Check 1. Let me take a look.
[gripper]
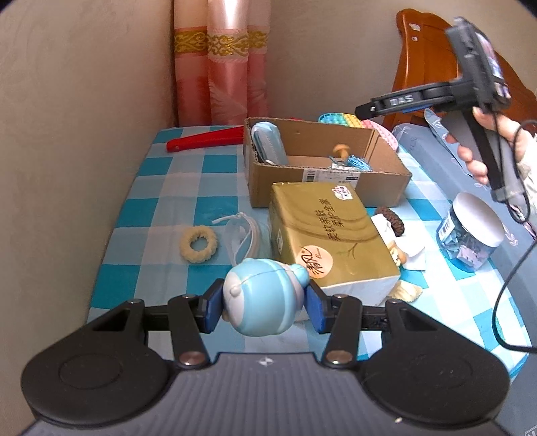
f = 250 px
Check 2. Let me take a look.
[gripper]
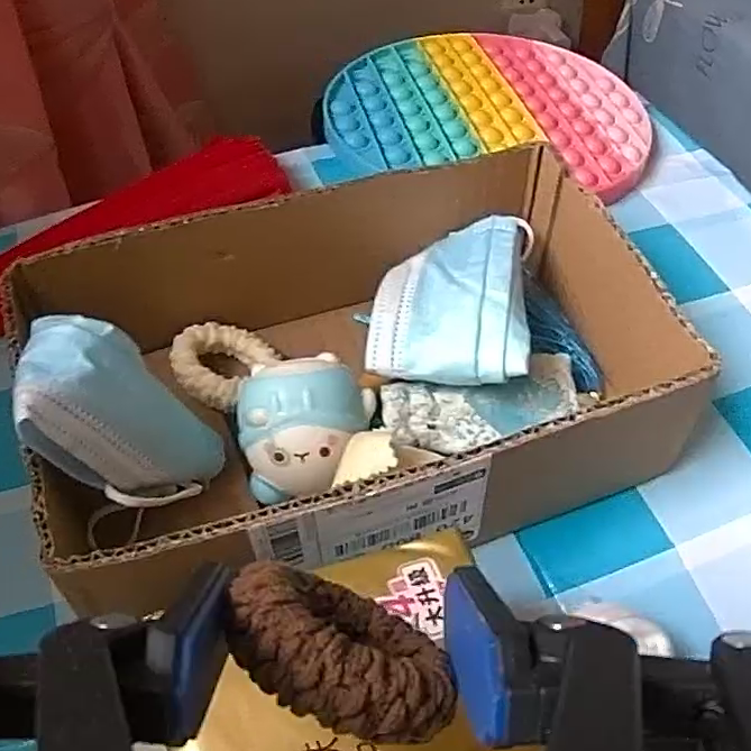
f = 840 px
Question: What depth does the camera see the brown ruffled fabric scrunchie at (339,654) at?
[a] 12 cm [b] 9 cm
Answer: [a]

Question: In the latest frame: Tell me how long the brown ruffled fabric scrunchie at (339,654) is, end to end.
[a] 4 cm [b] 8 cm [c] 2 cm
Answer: [a]

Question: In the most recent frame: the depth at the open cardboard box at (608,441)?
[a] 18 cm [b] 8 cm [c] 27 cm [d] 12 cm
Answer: [c]

